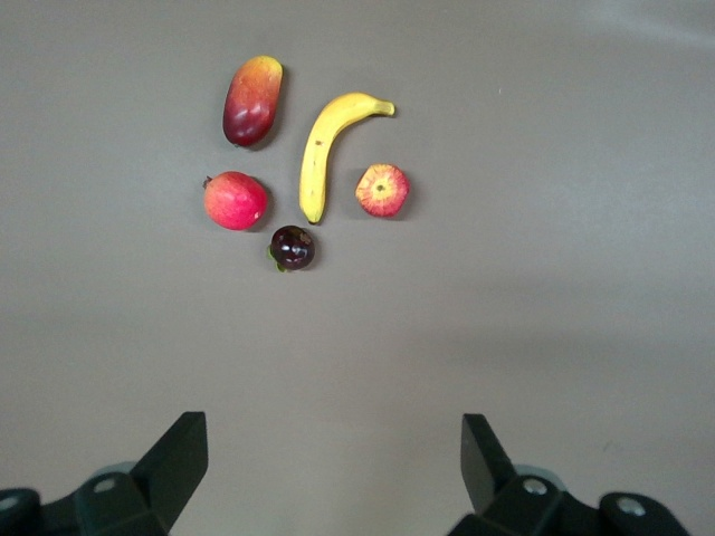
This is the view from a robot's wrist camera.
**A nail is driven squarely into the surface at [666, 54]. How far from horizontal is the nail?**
90 degrees

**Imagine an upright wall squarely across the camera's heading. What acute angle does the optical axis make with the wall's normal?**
83 degrees

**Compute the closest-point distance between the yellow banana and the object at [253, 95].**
5.0 centimeters

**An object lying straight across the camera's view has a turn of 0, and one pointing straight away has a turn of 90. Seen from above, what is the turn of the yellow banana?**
55 degrees

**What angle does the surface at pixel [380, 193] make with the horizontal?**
4 degrees

